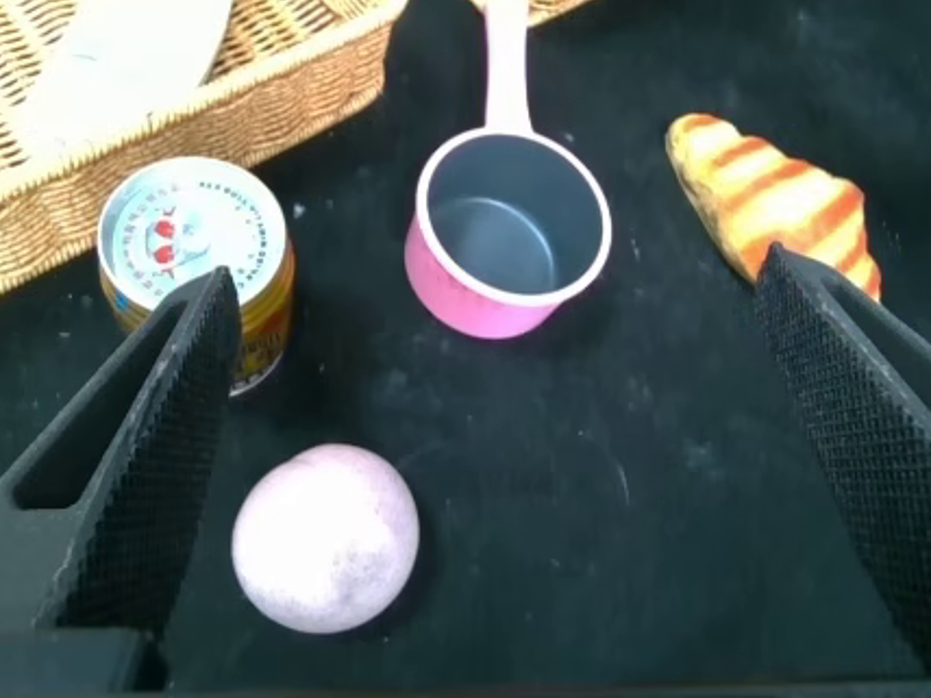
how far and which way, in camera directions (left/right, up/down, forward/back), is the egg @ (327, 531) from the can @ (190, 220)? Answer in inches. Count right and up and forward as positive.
[1.8, -4.2, 0.3]
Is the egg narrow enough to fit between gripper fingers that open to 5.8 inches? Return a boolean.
true
